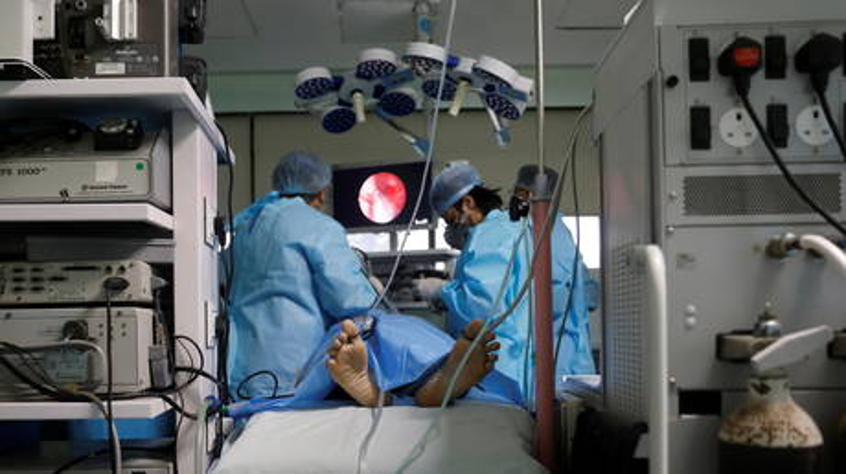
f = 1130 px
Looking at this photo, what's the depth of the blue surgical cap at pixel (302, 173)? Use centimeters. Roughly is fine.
around 471 centimeters
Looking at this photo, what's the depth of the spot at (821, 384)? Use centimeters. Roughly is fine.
around 253 centimeters
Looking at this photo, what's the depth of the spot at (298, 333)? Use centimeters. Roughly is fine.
around 378 centimeters
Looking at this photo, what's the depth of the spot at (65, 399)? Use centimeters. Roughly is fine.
around 285 centimeters
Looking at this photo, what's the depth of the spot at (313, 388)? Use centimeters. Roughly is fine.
around 338 centimeters
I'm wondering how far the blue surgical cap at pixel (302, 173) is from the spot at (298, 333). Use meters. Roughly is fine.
around 1.11 meters
